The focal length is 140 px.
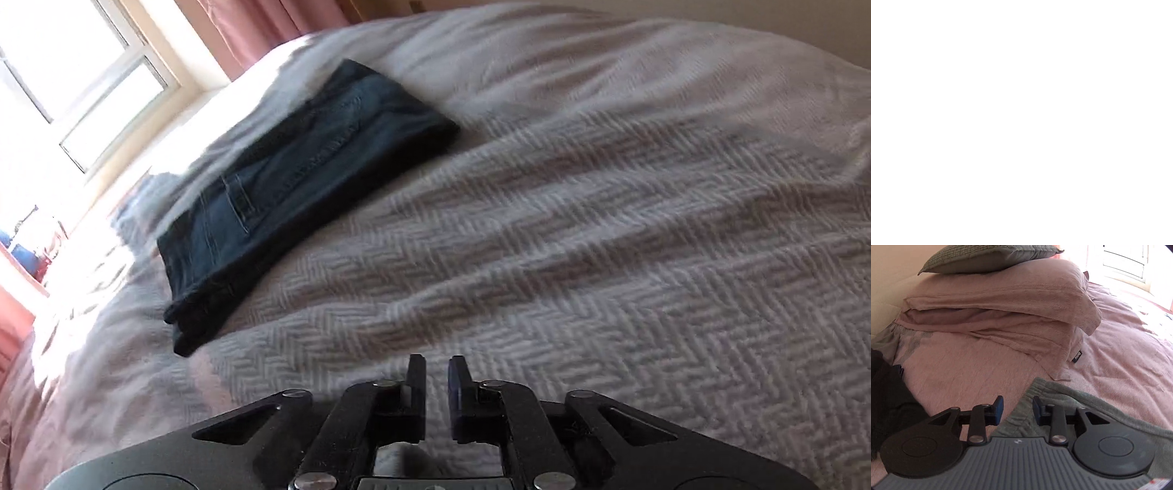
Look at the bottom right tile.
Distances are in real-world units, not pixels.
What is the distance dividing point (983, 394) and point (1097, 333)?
32.4 cm

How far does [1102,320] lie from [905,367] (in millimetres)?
595

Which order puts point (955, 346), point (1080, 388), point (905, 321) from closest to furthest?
1. point (1080, 388)
2. point (955, 346)
3. point (905, 321)

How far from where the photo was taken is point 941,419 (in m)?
0.079

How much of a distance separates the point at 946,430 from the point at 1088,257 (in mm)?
2276

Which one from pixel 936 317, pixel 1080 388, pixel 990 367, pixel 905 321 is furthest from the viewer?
pixel 905 321

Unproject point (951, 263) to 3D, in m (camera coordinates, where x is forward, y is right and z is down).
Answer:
(0.296, -0.201, -0.299)

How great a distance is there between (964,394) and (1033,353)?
0.489 ft

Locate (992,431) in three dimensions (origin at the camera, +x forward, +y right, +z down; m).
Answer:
(0.166, -0.035, 0.087)

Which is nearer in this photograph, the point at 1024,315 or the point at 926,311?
the point at 1024,315

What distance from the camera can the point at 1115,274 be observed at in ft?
4.851

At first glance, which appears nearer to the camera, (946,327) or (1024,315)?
(1024,315)

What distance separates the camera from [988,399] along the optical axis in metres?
0.216

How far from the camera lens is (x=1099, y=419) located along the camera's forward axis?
7.8 centimetres

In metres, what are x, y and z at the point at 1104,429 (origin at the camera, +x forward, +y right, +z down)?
(0.062, 0.046, 0.035)

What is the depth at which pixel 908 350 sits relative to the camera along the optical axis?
1.037ft

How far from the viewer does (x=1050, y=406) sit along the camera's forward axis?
10.1 centimetres

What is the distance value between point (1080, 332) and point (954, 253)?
1.294 feet

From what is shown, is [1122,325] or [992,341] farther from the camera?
[1122,325]

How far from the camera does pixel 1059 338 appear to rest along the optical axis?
25.1 cm

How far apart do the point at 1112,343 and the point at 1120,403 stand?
0.174m

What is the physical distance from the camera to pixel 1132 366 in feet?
0.778

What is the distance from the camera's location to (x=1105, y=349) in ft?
0.935
